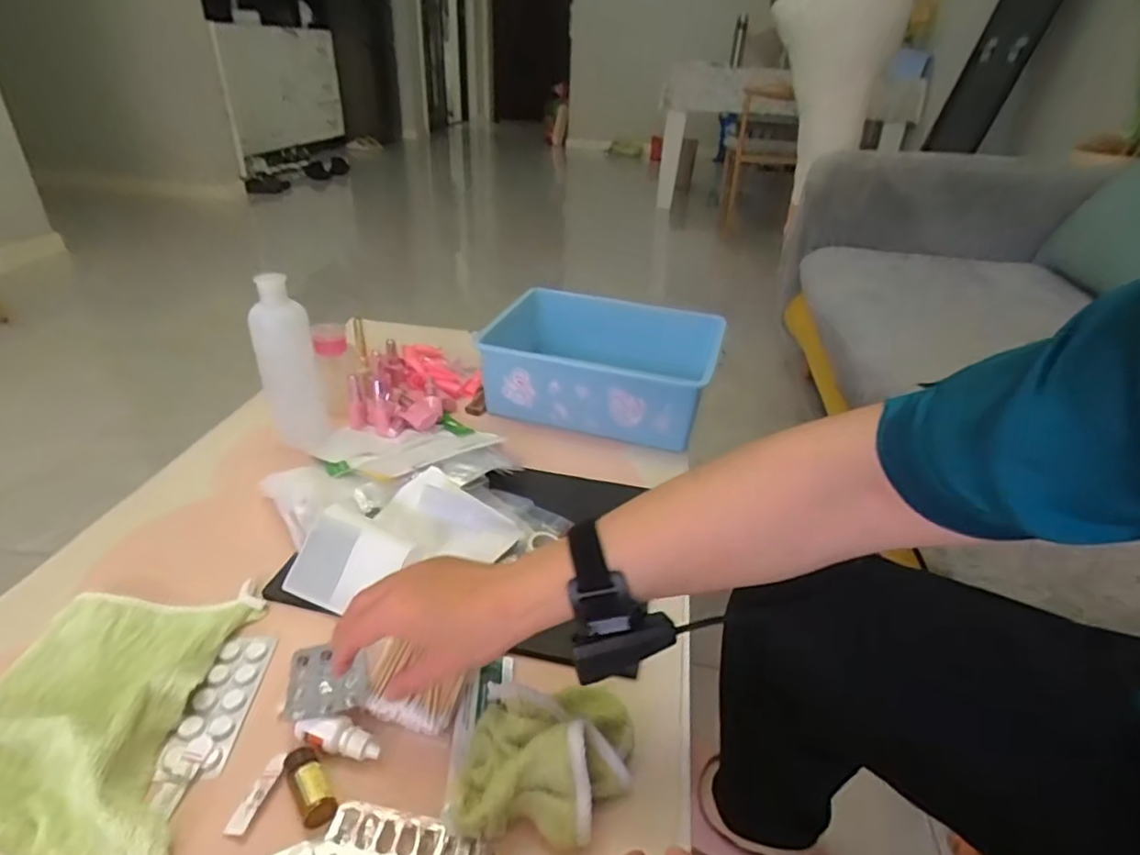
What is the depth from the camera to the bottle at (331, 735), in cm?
43.9
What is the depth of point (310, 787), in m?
0.404
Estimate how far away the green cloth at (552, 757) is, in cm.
41.8
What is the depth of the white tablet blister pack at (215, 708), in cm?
47.3
